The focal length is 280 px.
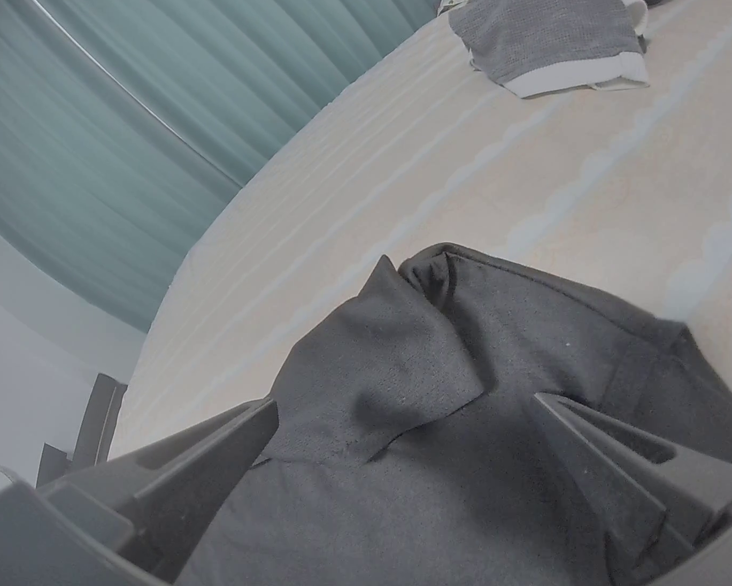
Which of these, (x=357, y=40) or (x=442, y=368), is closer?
(x=442, y=368)

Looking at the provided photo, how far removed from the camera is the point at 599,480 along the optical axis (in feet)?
0.16

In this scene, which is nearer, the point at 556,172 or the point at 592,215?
the point at 592,215

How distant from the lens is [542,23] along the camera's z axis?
136 mm

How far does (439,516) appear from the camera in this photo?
92 millimetres

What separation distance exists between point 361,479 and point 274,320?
0.584 feet

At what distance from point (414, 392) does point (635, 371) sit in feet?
0.28

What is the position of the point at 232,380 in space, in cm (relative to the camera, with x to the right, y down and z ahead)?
(-13.4, 8.9, 26.4)

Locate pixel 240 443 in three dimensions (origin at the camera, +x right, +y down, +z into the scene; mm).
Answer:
(-38, 45, 76)

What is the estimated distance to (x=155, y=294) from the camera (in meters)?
1.80

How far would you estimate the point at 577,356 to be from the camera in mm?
84

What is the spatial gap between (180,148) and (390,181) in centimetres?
145.9

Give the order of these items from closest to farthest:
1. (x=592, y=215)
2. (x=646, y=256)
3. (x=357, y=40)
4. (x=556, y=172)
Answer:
1. (x=646, y=256)
2. (x=592, y=215)
3. (x=556, y=172)
4. (x=357, y=40)

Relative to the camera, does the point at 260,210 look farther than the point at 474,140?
Yes

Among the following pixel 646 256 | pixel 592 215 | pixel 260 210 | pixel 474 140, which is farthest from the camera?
pixel 260 210

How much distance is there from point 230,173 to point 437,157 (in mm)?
1430

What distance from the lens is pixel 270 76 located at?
1.01 metres

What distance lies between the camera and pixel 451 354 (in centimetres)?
11.4

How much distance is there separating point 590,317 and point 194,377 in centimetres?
42.6

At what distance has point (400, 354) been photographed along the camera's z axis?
0.415 ft

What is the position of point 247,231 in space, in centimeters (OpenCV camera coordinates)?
(-23.6, -11.6, 52.6)

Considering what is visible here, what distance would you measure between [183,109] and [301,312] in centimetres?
143.9

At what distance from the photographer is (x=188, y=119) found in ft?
3.51
